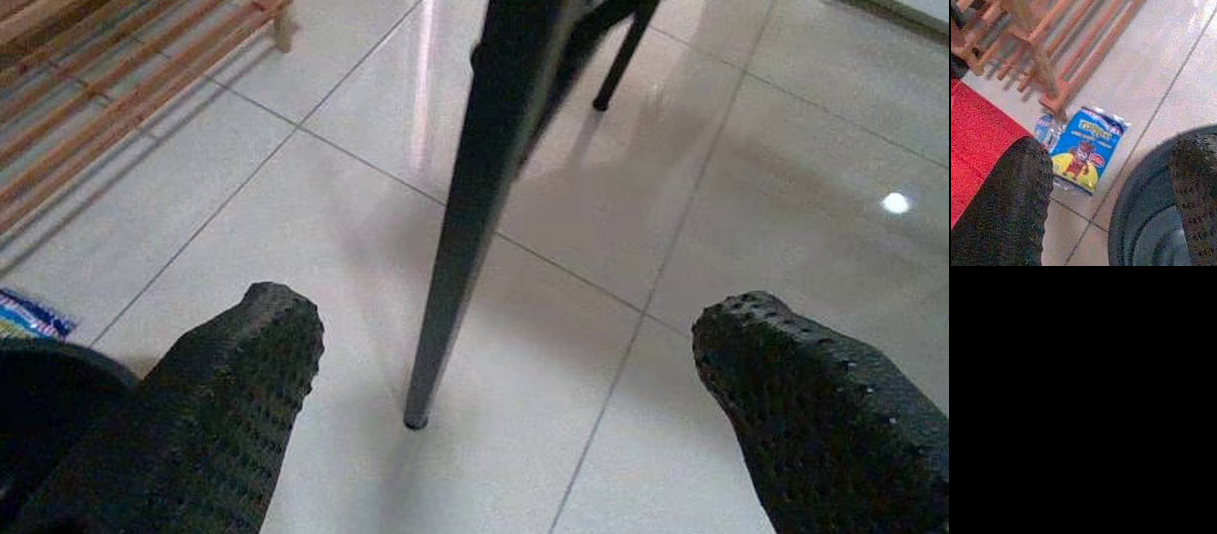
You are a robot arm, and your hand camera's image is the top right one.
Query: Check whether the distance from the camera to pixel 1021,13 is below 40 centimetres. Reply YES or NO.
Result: NO
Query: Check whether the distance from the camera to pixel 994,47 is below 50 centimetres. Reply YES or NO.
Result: NO
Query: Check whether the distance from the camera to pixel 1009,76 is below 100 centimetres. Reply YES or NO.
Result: YES
